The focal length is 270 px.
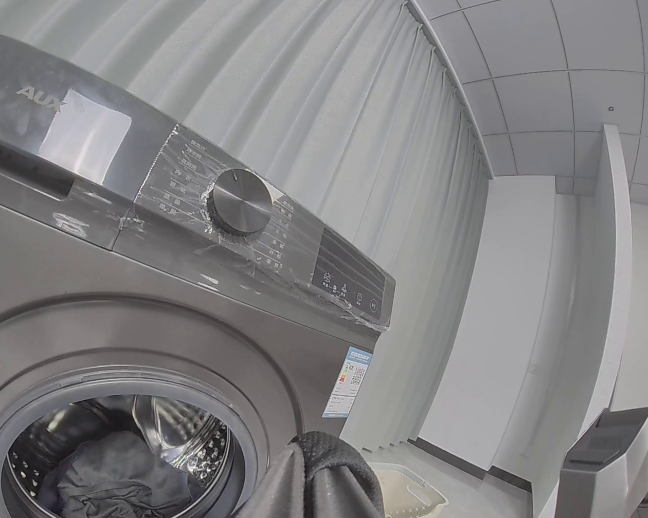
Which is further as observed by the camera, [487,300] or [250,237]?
[487,300]

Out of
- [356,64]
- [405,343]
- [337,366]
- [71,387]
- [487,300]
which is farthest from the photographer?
[487,300]

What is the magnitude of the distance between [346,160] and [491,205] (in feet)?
7.395

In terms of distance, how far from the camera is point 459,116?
6.804 feet

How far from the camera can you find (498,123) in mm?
2134

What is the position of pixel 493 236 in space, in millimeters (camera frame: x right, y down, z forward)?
(1700, -276, 2476)

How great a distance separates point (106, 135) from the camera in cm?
15.8

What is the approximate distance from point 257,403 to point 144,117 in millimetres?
312

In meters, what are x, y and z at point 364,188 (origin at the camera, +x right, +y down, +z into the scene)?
(0.185, -0.324, 1.225)

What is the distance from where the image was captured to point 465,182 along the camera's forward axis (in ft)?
7.150

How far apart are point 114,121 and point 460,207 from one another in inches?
92.18

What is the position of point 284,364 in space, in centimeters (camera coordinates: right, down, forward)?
(-4.5, 12.1, 28.9)

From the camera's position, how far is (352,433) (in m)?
1.361

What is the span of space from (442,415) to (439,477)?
1.967ft

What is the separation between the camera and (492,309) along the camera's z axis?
2.175m

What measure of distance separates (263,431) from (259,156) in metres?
0.835

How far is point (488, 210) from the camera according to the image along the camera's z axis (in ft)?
8.605

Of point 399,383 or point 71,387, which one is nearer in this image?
point 71,387

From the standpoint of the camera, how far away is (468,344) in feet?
7.082

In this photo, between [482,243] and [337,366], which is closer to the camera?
[337,366]

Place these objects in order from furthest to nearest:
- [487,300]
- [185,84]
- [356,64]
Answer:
[487,300] → [356,64] → [185,84]

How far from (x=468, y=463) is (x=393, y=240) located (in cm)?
196.3

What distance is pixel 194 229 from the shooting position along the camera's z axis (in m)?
0.205
